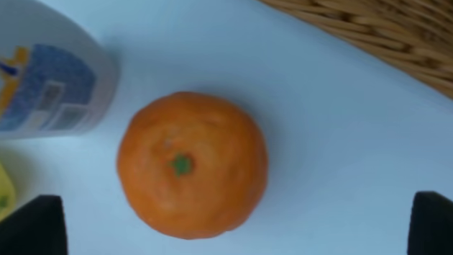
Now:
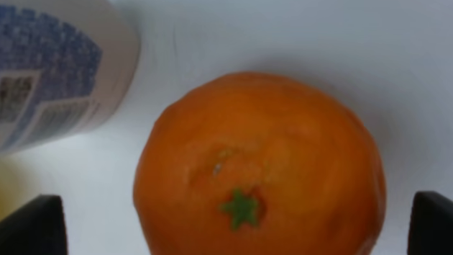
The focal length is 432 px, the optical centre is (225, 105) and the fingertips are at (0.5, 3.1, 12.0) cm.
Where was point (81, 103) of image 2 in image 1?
[83, 109]
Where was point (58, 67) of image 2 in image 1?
[73, 83]
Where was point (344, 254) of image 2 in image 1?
[240, 189]
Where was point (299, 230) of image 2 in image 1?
[213, 175]
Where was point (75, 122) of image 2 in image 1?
[76, 123]
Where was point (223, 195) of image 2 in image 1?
[170, 157]
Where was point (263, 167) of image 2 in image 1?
[193, 141]
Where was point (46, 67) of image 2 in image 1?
[67, 82]
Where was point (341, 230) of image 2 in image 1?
[237, 175]
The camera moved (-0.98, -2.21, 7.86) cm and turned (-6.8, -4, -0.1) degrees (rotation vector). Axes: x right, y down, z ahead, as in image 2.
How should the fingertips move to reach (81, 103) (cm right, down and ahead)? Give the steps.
Match in image 1: (83, 109)
Lens distortion: small
Corrected for the turn = (83, 109) rotated by (6.8, 4, 0.1) degrees = (115, 58)
Shift in y = 58 - 103 = -45 px
Pixels from centre = 58 - 105 = -47 px
Depth = (focal length × move down - pixels from centre × move ahead) / shift = (432 × (-2.21) - (-47) × 7.86) / (-45) = (-954.72 - (-369.42)) / (-45) = -585.3 / (-45) = 13.0 cm
Right of the camera = (x - centre x) × depth / focal length = (81 - 225) × 13.0 / 432 = -4.3 cm
Down from the camera = (y - centre y) × depth / focal length = (103 - 105) × 13.0 / 432 = -0.1 cm
From the fingertips = (right, down, depth) - fingertips = (-4.3, -0.1, 13.0) - (0.5, 3.1, 12.0) = (-4.8, -3.2, 1.0) cm
Between the fingers? no
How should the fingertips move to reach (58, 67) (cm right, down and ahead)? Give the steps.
Match in image 1: (73, 83)
Lens distortion: small
Corrected for the turn = (73, 83) rotated by (6.8, 4, 0.1) degrees = (105, 32)
Shift in x = 105 - 58 = 47 px
Pixels from centre = 105 - 225 = -120 px
Depth = (focal length × move right - pixels from centre × move ahead) / shift = (432 × (-0.98) - (-120) × 7.86) / 47 = (-423.36 - (-943.2)) / 47 = 519.84 / 47 = 11.1 cm
Right of the camera = (x - centre x) × depth / focal length = (58 - 225) × 11.1 / 432 = -4.3 cm
Down from the camera = (y - centre y) × depth / focal length = (67 - 105) × 11.1 / 432 = -1.0 cm
From the fingertips = (right, down, depth) - fingertips = (-4.3, -1.0, 11.1) - (0.5, 3.1, 12.0) = (-4.8, -4.1, -0.9) cm
Between the fingers? no
